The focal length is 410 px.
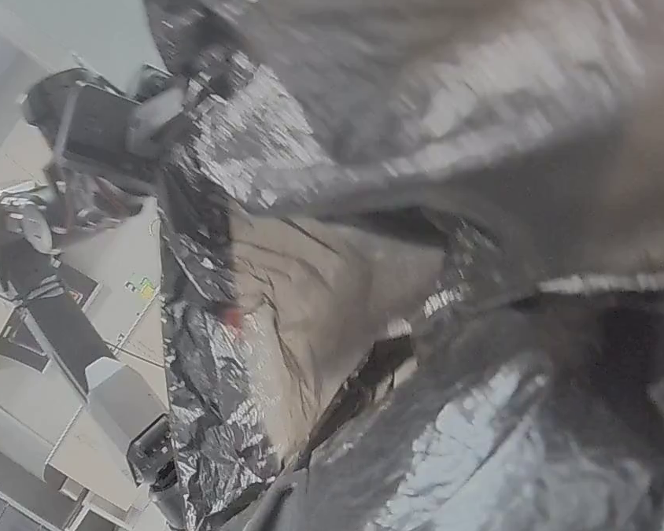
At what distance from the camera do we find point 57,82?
0.860 ft

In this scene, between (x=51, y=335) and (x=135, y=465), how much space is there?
0.182 meters

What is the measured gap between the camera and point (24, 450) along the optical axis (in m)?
2.439

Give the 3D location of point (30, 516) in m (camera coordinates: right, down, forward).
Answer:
(-2.147, 1.826, 2.188)

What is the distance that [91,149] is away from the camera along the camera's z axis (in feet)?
0.650

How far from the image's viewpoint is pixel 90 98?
20.0 centimetres

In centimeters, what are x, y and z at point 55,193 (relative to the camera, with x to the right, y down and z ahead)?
(-23.9, -6.2, 30.4)

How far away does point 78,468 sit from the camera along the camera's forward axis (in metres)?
2.319

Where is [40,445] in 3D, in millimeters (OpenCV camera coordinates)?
(-2163, 1361, 2456)

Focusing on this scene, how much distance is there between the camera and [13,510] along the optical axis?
214.7cm

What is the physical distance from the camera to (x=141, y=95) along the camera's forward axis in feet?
0.789

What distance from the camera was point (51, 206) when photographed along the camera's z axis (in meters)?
0.305

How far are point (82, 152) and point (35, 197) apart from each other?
178 mm

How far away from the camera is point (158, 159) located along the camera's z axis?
0.706 ft
